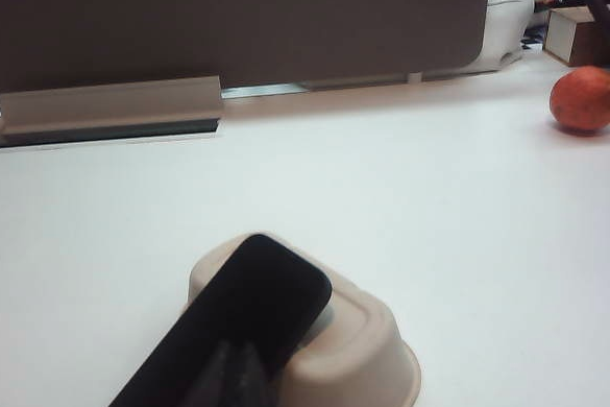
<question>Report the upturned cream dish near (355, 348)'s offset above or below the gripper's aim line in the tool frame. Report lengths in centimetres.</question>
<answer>You'd move 15 cm down.</answer>
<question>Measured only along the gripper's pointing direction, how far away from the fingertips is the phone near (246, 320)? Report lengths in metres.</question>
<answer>I'd say 0.14 m.</answer>
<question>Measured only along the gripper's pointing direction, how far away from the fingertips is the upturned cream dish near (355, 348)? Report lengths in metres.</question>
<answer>I'd say 0.12 m.</answer>
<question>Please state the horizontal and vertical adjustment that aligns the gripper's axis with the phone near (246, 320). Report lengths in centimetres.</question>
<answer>It's 2 cm to the left and 15 cm down in the gripper's frame.</answer>
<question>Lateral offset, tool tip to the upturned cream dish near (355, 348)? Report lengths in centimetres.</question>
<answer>Should be 5 cm to the right.</answer>
